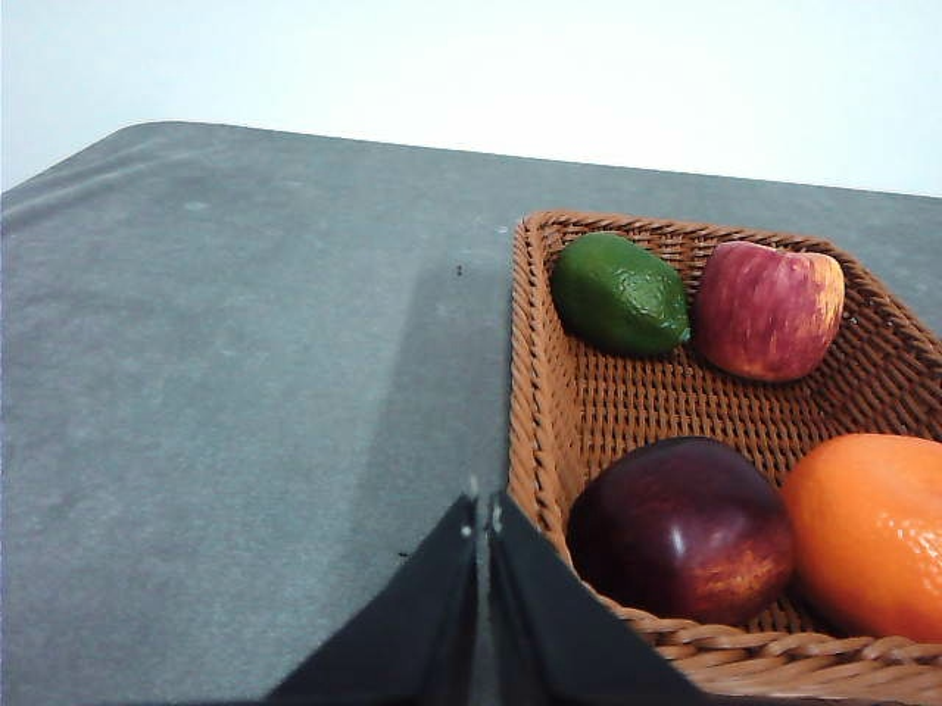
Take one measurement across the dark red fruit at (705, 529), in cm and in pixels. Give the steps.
True size ≈ 6.7 cm
Edges: (572, 511), (792, 542)
Size in the image = sqrt((792 - 572)^2 + (542 - 511)^2) = 222 px
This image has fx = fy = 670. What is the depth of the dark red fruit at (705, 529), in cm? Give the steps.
Distance = focal length * true size / size in the image = 670 * 6.7 / 222 = 20.2 cm
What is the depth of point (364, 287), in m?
0.436
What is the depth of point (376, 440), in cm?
31.3
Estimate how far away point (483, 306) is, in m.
0.431
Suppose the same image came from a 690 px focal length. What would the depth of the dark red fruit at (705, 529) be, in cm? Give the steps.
Distance = focal length * true size / size in the image = 690 * 6.7 / 222 = 20.8 cm
